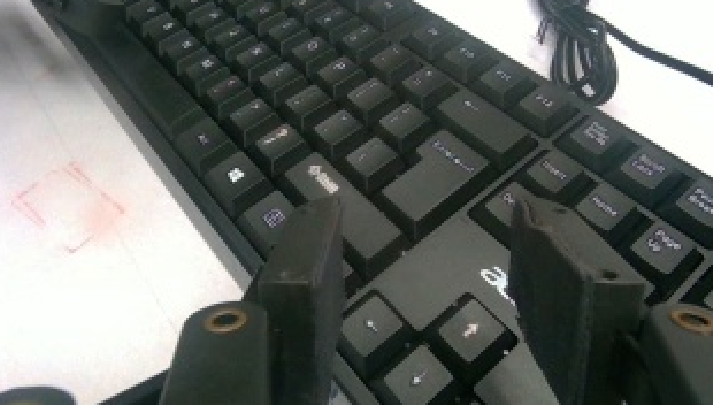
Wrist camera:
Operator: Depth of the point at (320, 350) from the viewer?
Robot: 77 millimetres
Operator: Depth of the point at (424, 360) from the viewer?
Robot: 128 millimetres
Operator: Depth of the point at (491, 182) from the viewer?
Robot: 162 millimetres
